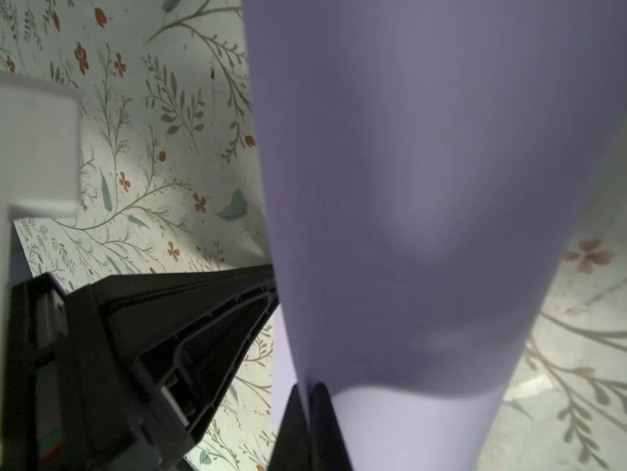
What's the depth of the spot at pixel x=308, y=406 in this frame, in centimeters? Roughly 8 centimeters.
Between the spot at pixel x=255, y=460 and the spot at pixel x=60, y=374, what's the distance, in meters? Roughly 0.22 meters.
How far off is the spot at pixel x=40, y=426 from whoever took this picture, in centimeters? Roughly 8 centimeters.
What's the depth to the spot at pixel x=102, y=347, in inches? Roughly 4 inches.
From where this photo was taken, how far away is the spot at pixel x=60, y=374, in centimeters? Roughly 9 centimeters.
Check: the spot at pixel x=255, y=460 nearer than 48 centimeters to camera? Yes.
